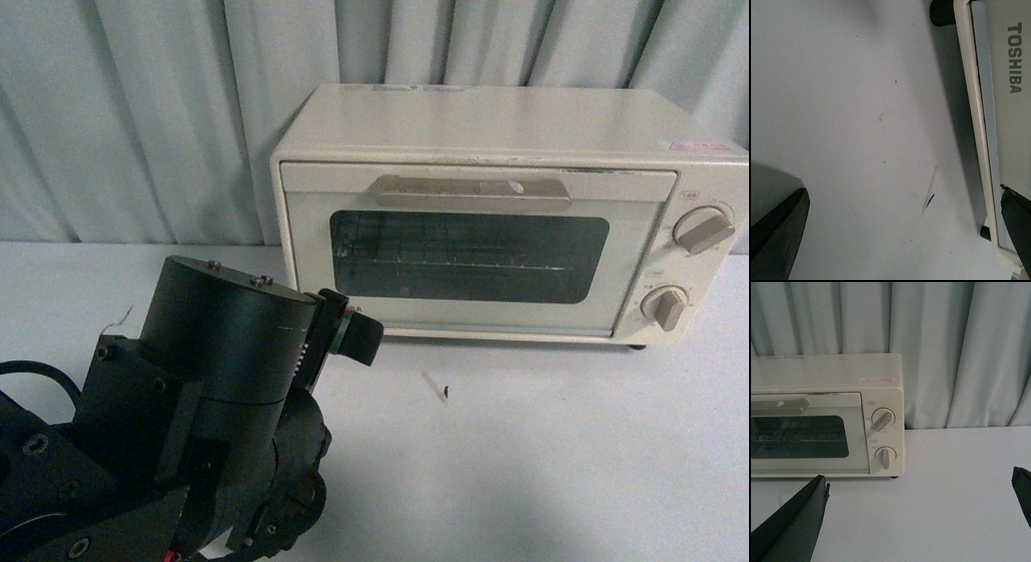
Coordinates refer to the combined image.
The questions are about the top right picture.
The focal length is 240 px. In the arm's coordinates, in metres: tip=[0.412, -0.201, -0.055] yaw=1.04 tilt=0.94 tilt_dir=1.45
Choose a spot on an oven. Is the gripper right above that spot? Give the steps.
Oven: pixel (1018, 149)
Spot straight below the gripper: (855, 176)
Gap right in the image ~ 0.104 m
Gap up in the image ~ 0.005 m
Image right, in the arm's axes = (cos(yaw), sin(yaw)) = (cos(1.04), sin(1.04)) = (0.506, 0.862)
Image up, in the arm's axes = (-sin(yaw), cos(yaw)) = (-0.862, 0.506)
Move = gap right * image right + gap up * image up = 0.104 * (0.506, 0.862) + 0.005 * (-0.862, 0.506) = (0.048, 0.092) m
Goal = tip + move = (0.412, -0.201) + (0.048, 0.092) = (0.460, -0.109) m
Length of the move = sqrt(0.048**2 + 0.092**2) = 0.104 m
Lined up (within 0.02 m)? 0.104 >= 0.02, so no
